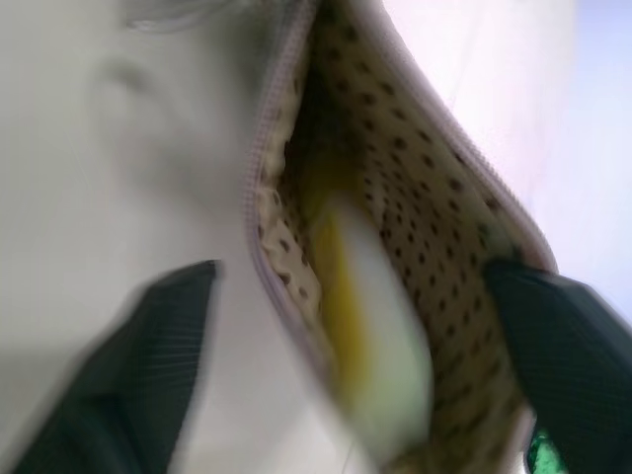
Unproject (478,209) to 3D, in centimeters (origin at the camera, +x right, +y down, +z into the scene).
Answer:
(4.1, -0.7, 9.5)

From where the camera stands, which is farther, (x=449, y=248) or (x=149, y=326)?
(x=449, y=248)

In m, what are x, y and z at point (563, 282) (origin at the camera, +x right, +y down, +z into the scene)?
(0.051, 0.009, 0.078)

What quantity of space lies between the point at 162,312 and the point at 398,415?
0.065 m

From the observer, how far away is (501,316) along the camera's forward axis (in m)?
0.088

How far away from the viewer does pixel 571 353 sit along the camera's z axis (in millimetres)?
70

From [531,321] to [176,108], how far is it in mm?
124

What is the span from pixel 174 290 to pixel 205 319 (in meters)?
0.019

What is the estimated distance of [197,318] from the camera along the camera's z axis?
0.087 meters

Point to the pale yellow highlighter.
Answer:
[376, 336]

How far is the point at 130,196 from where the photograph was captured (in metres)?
0.131

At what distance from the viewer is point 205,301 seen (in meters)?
0.094

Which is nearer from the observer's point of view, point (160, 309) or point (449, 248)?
point (160, 309)

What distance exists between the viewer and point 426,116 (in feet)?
0.315

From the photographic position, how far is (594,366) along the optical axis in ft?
0.216

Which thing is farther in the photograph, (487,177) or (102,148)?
(102,148)

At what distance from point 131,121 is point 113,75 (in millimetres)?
15

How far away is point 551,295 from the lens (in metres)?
0.075
